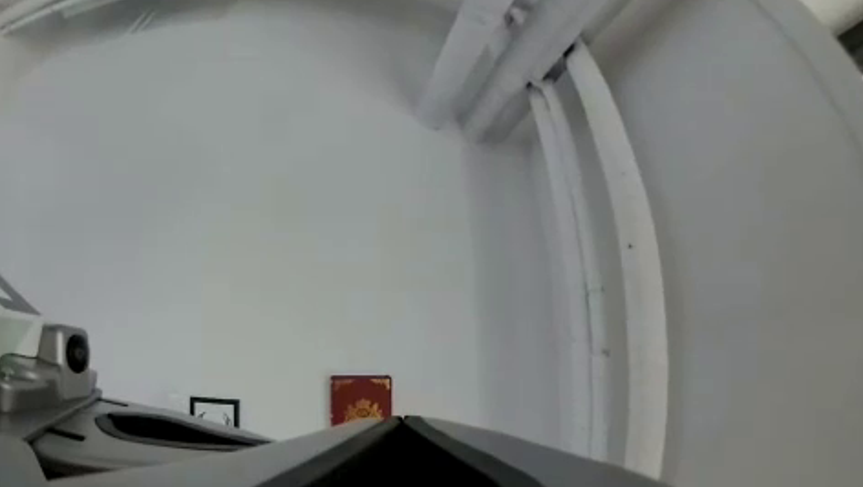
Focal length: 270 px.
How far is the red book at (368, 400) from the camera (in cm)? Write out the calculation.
Physical size ≈ 16.7 cm
Edges: (331, 400), (390, 400)
Apparent size = 390 − 331 = 59 px
Distance from the camera = focal length × physical size / apparent size = 270 × 16.7 / 59 = 76.4 cm
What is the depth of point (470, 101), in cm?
100.7
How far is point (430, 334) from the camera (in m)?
0.885
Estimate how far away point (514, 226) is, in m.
1.067
